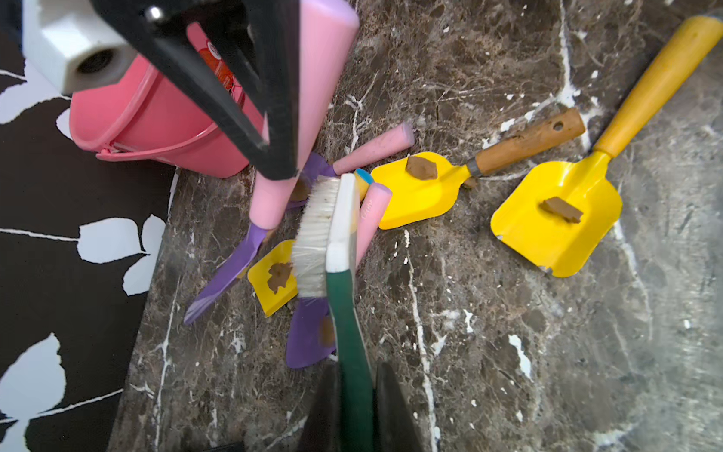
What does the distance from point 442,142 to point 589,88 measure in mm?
130

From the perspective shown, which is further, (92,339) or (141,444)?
(92,339)

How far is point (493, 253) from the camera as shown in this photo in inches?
10.60

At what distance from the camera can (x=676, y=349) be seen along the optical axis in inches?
8.19

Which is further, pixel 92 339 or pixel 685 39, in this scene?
pixel 92 339

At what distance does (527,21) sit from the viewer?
293 mm

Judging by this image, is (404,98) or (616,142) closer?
(616,142)

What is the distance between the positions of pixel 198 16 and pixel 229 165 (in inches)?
14.14

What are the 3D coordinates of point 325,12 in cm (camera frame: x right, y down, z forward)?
(-1.1, -6.3, 8.8)

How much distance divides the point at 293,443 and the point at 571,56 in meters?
0.459

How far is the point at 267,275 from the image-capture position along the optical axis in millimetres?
368

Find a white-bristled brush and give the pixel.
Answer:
(319,234)

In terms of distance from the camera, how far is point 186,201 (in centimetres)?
50.6

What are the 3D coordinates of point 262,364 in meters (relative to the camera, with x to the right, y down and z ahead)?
(-0.123, 0.160, 0.362)

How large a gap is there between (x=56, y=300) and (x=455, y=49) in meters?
0.649

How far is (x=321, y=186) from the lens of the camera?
0.160 meters

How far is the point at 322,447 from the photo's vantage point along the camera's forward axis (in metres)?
0.065

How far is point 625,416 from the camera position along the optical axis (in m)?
0.213
